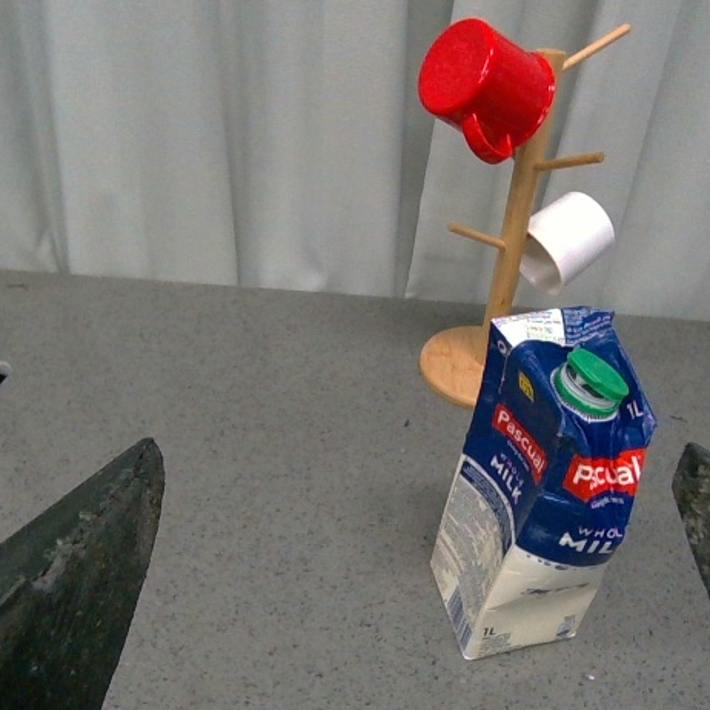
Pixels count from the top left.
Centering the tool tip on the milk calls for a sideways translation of 77 millimetres right.
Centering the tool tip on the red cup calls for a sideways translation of 73 millimetres right.
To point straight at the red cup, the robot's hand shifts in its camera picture up.
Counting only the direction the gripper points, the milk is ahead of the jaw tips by 128 millimetres.
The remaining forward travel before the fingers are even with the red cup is 348 millimetres.
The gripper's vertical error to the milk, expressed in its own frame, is 120 millimetres down.
